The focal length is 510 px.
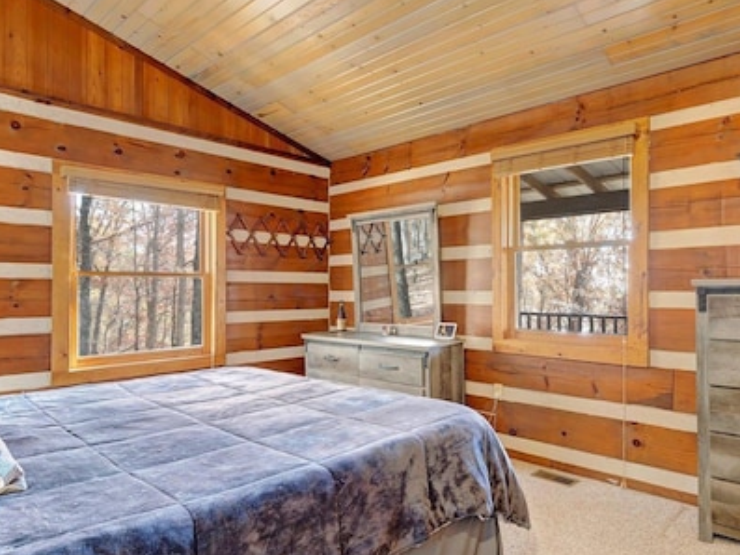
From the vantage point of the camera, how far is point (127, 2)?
3.40 meters

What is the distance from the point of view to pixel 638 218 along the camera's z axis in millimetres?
2758

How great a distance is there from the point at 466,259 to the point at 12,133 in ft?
9.68

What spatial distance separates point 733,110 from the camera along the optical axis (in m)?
2.41

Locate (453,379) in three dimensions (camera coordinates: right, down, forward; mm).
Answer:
(619, 726, 3555)

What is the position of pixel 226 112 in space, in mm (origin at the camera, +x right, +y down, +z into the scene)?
(-1083, -1303, 4319)

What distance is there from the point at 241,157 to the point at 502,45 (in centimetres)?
237

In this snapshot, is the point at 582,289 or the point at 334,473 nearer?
the point at 334,473

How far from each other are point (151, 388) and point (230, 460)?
49.5 inches

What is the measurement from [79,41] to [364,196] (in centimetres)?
216

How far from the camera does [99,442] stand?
5.84 feet

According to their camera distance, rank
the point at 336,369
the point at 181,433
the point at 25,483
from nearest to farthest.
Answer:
the point at 25,483 → the point at 181,433 → the point at 336,369

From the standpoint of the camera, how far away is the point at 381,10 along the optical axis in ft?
9.23

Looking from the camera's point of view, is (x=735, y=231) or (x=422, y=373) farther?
(x=422, y=373)

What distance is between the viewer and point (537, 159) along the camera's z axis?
3249 millimetres

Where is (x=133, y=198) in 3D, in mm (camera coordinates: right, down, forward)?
(-1575, -540, 3852)

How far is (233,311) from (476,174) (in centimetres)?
222

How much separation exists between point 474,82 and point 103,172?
2.52 m

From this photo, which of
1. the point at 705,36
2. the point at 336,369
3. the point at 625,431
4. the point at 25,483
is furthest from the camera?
the point at 336,369

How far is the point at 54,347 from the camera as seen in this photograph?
11.7 ft

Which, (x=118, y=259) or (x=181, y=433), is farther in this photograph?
(x=118, y=259)

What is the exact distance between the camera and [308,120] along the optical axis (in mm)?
4239

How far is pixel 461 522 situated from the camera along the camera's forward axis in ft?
5.79
